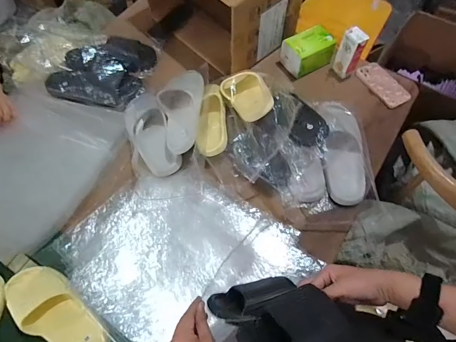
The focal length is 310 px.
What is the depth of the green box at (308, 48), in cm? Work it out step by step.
Edge pixels: (281, 64), (334, 38)
Physical size across the view ≈ 17.4 cm
Size in the image = √((334 − 281)² + (64 − 38)²) = 59 px
Distance = focal length × physical size ÷ size in the image = 310 × 17.4 ÷ 59 = 91.4 cm
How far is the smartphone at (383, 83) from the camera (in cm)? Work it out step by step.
Edge pixels: (363, 64), (402, 104)
Physical size across the view ≈ 16.4 cm
Size in the image = √((402 − 363)² + (104 − 64)²) = 56 px
Distance = focal length × physical size ÷ size in the image = 310 × 16.4 ÷ 56 = 90.8 cm
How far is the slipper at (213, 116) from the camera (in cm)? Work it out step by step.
Edge pixels: (212, 84), (211, 157)
Physical size across the view ≈ 18.8 cm
Size in the image = √((212 − 211)² + (157 − 84)²) = 73 px
Distance = focal length × physical size ÷ size in the image = 310 × 18.8 ÷ 73 = 79.8 cm
